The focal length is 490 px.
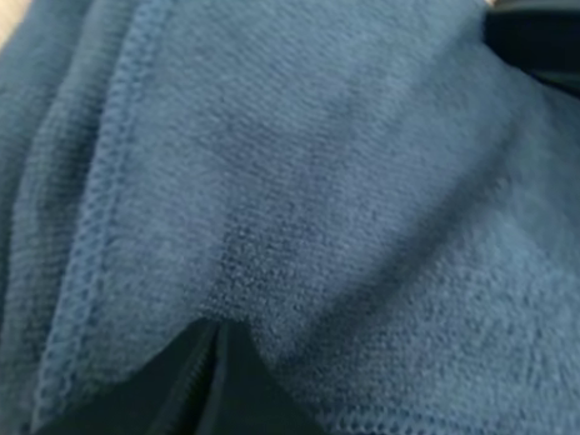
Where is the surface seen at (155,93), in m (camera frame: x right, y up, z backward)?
(-0.037, 0.034, -0.131)

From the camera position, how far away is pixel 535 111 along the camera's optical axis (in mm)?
188

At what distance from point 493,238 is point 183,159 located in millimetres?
102

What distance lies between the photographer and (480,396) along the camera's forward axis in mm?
144

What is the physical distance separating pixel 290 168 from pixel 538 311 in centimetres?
9.1

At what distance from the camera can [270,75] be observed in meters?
0.149

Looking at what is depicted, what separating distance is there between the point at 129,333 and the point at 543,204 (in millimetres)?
145

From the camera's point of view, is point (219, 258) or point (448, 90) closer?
point (219, 258)

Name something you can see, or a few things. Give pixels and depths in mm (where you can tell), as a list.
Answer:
- dark wedge (214,343)
- towel (340,171): 151 mm

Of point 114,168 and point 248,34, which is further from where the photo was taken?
point 248,34

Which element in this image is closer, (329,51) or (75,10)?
(75,10)

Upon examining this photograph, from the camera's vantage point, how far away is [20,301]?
112 mm

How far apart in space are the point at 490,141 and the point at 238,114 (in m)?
0.095

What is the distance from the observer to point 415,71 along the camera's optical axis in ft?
0.555

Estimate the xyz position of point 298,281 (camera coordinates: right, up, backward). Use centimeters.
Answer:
(0.2, -1.8, -14.0)

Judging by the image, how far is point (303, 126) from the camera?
0.149 metres

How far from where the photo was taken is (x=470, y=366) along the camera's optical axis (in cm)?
14.5

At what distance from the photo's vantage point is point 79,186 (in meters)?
0.119
